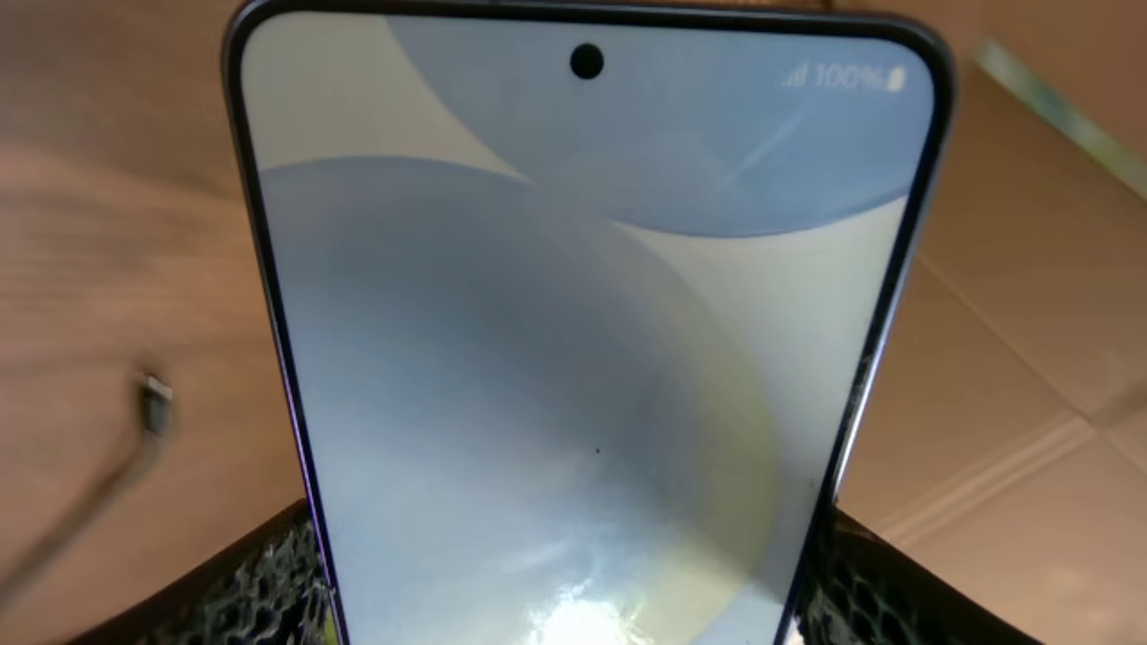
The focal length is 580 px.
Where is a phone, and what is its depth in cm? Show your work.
Position in the image: (586, 196)
Endpoints: (273, 322), (888, 322)
Size in pixels = 888 - 273 = 615 px
True size ≈ 7.4 cm
Distance = focal length × true size / size in pixels = 580 × 7.4 / 615 = 7.0 cm
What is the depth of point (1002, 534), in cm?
79.7
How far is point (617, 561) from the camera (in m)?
0.09
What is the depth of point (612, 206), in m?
0.06
